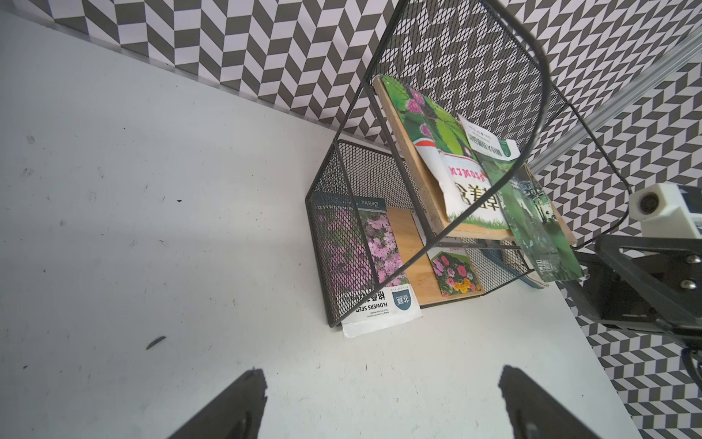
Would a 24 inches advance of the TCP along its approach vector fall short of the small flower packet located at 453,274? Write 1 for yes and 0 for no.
0
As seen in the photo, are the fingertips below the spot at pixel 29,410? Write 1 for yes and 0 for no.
0
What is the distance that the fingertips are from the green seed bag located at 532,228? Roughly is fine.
9 inches
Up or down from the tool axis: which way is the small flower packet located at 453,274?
down
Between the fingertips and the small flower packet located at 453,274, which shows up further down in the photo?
the fingertips
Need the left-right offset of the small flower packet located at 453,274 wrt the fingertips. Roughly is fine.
6 inches right
